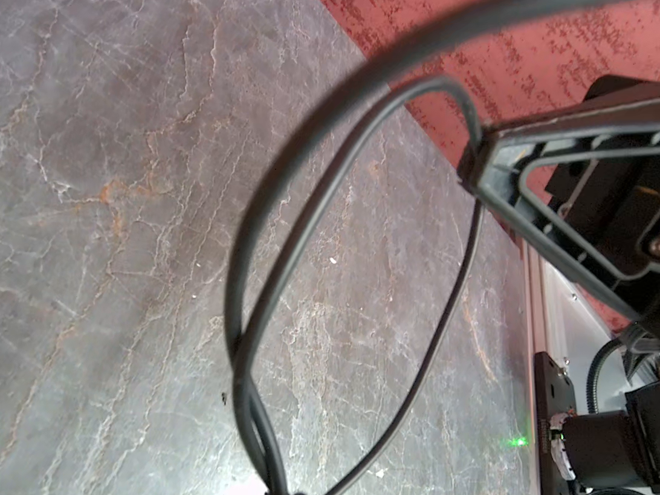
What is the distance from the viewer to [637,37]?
48.4 centimetres

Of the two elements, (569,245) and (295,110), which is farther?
(295,110)

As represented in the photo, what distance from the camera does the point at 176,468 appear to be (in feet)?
0.562

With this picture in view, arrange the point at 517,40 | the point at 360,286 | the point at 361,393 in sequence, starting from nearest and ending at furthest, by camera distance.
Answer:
1. the point at 361,393
2. the point at 360,286
3. the point at 517,40

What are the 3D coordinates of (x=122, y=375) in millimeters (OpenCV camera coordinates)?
(-95, 55, 172)

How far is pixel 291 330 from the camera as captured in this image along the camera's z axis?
254 millimetres

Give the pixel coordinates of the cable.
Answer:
[231, 291]

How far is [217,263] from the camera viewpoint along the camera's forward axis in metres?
0.233

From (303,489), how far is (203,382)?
0.263ft

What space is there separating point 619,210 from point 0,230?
23.7 cm

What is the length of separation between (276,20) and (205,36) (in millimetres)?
99

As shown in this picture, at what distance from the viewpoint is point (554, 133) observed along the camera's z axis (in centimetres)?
12.8

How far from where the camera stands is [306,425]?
232mm

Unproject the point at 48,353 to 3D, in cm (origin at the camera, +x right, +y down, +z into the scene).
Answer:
(-11.8, 4.2, 15.4)

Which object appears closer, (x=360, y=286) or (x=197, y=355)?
(x=197, y=355)

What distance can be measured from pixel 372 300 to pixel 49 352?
22.5 cm

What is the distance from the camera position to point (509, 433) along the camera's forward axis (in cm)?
38.9

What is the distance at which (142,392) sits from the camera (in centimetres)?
17.5
